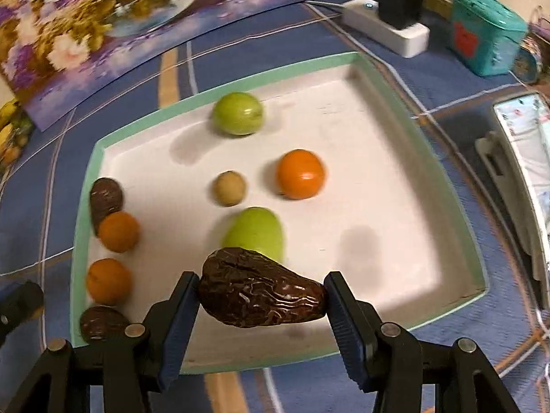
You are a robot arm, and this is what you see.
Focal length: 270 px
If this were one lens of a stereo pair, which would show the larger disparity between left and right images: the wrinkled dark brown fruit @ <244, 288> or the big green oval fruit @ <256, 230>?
the wrinkled dark brown fruit
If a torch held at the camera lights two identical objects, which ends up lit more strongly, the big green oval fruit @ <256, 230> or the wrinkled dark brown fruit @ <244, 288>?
the wrinkled dark brown fruit
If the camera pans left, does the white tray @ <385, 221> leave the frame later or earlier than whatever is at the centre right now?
earlier
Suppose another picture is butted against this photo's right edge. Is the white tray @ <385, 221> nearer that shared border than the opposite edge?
yes
